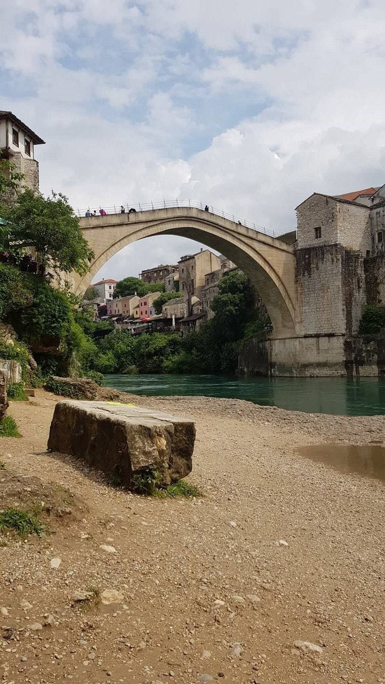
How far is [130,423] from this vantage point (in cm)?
471

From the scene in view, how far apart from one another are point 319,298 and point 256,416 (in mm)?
23384

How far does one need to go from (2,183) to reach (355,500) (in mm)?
9674

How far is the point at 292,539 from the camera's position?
4410 mm

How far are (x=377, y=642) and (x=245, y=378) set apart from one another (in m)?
36.0

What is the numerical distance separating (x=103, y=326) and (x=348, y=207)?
35226mm

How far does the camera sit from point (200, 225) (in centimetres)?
3366

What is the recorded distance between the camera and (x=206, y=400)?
66.0ft

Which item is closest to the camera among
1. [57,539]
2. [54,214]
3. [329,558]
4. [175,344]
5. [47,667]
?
[47,667]

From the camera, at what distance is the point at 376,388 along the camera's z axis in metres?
25.8

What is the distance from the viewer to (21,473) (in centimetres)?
428

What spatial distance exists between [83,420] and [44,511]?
1.94 metres

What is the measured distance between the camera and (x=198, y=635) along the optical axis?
2.79 metres

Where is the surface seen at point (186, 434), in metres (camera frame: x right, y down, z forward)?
(-0.07, 0.98, 5.30)

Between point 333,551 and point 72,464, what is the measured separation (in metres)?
2.75

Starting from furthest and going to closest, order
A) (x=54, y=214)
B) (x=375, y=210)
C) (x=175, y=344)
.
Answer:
(x=175, y=344)
(x=375, y=210)
(x=54, y=214)

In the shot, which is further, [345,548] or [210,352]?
[210,352]

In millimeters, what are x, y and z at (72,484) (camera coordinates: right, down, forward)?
(-1108, 1318, 4656)

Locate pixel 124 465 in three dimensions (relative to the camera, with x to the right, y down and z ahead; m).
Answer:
(-0.64, 1.17, 4.76)

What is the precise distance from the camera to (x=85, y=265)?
768 inches

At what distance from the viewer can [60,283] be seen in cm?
2336

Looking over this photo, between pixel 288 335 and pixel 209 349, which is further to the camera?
pixel 209 349

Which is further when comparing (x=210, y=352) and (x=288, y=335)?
(x=210, y=352)
